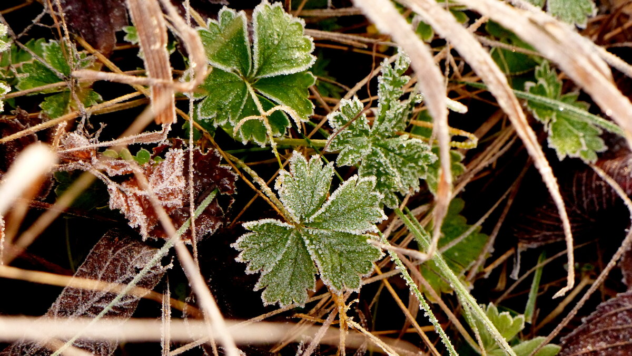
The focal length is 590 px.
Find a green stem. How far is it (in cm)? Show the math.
Position in the image: (562, 107)
Edges: (458, 82), (622, 130)
Size in pixels = √((622 - 458)² + (130 - 82)²) = 171 px
Actual size ≈ 4.4 cm
Depth = focal length × actual size / size in pixels = 590 × 4.4 / 171 = 15.2 cm
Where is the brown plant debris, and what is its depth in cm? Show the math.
Position in the image: (158, 183)
Edges: (60, 155), (230, 203)
Size in pixels = √((230 - 60)² + (203 - 155)²) = 177 px
Actual size ≈ 4.0 cm
Depth = focal length × actual size / size in pixels = 590 × 4.0 / 177 = 13.3 cm
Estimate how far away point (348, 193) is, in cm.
13.6
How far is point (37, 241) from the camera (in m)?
0.14
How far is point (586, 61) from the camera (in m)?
0.10
